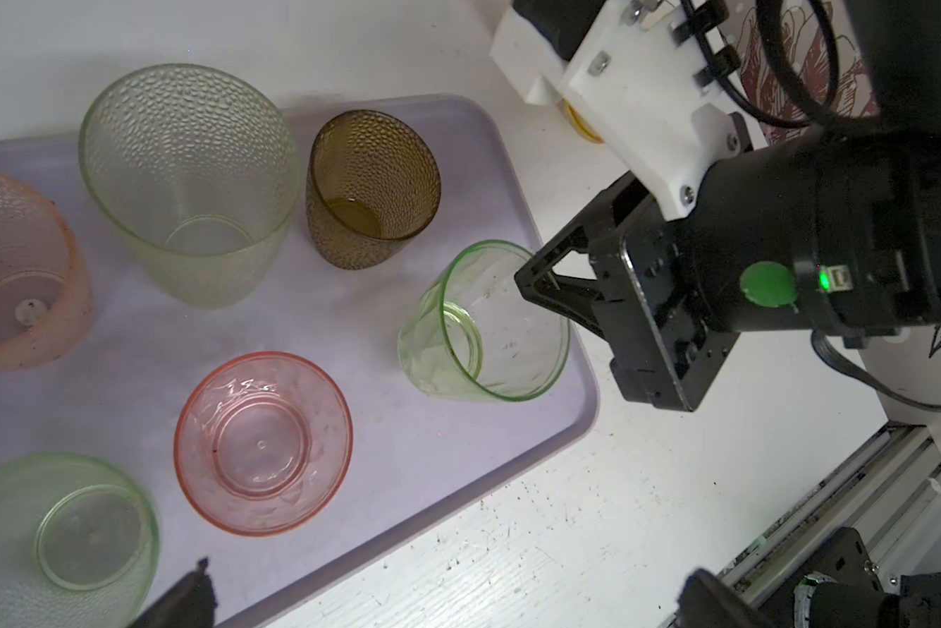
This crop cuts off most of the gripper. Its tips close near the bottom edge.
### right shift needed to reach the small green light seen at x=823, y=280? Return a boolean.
True

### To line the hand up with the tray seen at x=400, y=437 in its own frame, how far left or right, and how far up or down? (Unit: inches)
Shift 1.0 in left and 4.5 in down.

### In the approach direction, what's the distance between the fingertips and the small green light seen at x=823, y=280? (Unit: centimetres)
That'd be 5.8 cm.

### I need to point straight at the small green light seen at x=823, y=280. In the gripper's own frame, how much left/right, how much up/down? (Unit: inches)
Move 4.1 in right and 1.5 in up.

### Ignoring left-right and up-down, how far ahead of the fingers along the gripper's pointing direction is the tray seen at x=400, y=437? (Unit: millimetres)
185 mm along the approach axis.

